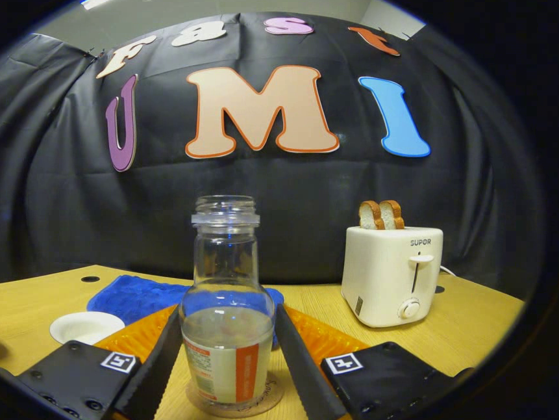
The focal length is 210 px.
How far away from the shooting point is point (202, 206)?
0.12m

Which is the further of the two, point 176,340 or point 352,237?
point 352,237

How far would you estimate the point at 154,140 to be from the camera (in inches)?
19.84

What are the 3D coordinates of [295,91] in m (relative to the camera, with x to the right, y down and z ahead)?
(0.062, -0.371, 0.494)

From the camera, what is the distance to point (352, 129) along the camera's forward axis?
496 millimetres

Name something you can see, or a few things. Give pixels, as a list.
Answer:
- upright clear water bottle [226, 319]

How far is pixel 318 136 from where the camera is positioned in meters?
0.50

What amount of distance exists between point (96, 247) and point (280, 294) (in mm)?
679

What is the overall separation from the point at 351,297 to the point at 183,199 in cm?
49.2

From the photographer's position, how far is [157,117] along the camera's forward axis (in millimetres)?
502

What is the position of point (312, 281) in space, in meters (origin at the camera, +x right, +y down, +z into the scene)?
(0.100, 0.223, 0.548)

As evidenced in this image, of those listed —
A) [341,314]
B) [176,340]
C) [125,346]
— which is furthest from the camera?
[341,314]

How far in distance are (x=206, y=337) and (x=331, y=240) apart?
1.483 ft

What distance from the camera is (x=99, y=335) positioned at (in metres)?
0.12

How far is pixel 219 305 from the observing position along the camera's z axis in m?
0.11

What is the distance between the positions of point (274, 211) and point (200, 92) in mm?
455

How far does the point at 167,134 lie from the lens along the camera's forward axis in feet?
1.65

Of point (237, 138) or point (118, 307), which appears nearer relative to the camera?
point (118, 307)
